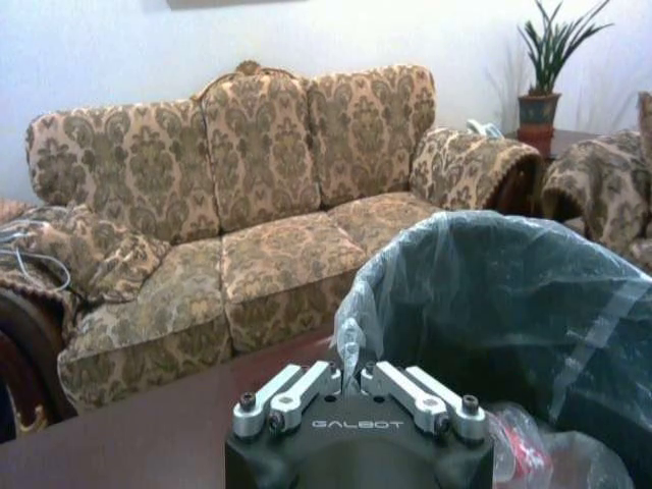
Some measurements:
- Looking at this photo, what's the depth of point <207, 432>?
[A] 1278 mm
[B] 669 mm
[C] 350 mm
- B
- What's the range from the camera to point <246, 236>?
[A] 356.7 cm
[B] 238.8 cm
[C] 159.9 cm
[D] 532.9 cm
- C
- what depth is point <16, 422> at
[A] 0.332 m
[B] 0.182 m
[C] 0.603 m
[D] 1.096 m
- D
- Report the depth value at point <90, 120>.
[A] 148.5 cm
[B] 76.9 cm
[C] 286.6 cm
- A
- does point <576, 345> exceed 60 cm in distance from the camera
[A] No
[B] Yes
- A
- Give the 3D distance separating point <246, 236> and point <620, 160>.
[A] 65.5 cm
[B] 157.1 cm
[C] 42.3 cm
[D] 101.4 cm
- B
